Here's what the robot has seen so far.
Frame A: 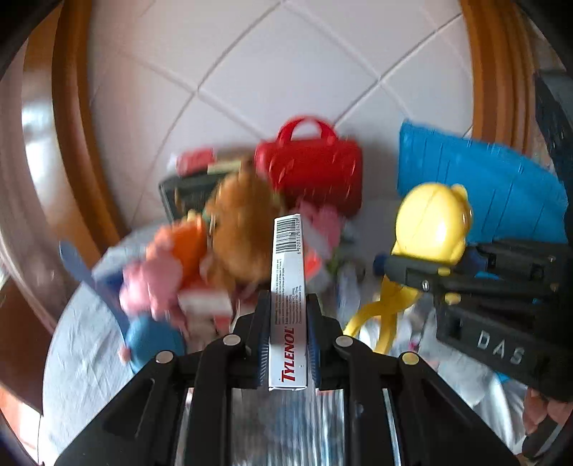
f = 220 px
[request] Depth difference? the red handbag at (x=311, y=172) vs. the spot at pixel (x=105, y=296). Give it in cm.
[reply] 26.5 centimetres
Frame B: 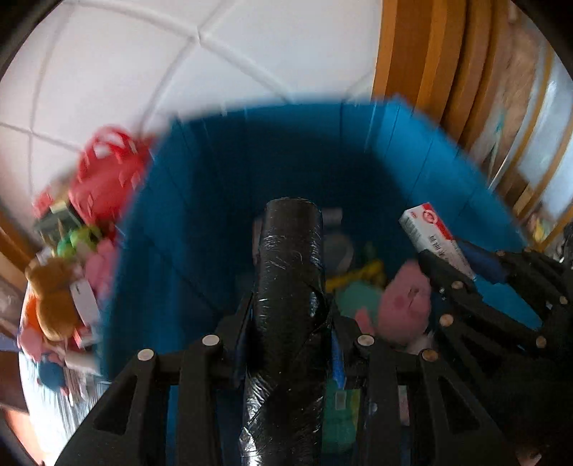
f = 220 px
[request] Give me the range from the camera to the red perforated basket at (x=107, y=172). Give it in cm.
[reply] 32.4 centimetres
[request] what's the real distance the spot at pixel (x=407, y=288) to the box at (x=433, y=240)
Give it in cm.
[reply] 17.7 centimetres
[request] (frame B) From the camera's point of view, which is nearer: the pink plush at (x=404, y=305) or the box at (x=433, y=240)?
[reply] the box
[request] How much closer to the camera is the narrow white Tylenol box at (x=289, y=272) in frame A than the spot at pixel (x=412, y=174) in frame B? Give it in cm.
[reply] 17.4 centimetres
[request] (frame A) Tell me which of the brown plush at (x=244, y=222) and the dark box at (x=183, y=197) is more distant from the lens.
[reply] the dark box
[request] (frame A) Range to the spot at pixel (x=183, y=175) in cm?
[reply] 50.9 centimetres
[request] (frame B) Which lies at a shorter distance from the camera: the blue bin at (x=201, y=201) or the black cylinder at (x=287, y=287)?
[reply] the black cylinder
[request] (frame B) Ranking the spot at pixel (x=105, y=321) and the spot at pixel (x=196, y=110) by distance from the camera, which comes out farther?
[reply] the spot at pixel (x=196, y=110)
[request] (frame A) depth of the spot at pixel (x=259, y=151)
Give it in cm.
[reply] 48.7 centimetres
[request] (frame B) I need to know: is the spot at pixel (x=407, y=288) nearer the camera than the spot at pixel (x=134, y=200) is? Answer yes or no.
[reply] no
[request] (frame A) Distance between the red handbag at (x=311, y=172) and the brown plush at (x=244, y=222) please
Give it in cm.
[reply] 28.4 centimetres
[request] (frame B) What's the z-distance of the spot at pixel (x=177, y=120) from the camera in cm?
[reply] 25.2 centimetres
